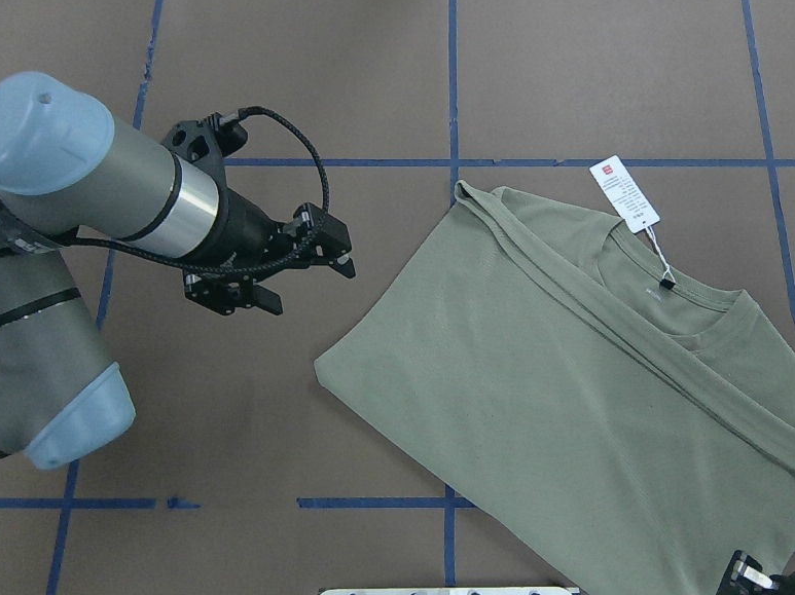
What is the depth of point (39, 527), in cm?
74.0
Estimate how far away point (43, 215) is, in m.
0.47
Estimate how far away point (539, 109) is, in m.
0.93
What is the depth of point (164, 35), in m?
0.96
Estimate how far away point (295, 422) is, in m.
0.79
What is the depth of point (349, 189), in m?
0.89
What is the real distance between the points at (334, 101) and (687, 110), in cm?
45.6
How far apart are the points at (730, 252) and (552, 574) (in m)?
0.42
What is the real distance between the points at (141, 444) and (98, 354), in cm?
30.0
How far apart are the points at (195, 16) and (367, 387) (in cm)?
56.7
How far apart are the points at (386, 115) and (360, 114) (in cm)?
3.3
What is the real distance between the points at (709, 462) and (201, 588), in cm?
53.9
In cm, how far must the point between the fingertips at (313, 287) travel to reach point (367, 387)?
13.5
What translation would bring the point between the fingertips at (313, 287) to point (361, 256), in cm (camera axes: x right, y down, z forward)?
2.6, -2.9, 14.3
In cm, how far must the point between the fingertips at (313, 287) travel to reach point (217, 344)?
18.4
